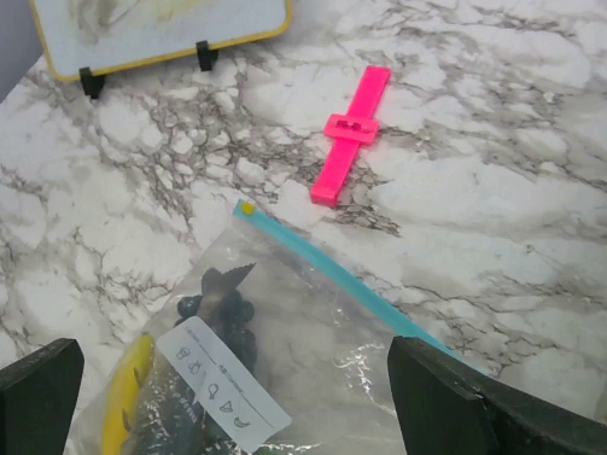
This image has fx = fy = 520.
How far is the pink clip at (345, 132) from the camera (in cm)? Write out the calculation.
Actual size ≈ 4.5 cm
Endpoints: (327, 122), (366, 144)
Size in pixels = √((366 - 327)² + (144 - 122)²) = 45 px
Distance = focal length × actual size / size in pixels = 520 × 4.5 / 45 = 52.0 cm
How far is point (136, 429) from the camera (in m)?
0.367
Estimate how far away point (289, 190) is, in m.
0.507
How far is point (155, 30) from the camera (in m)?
0.575
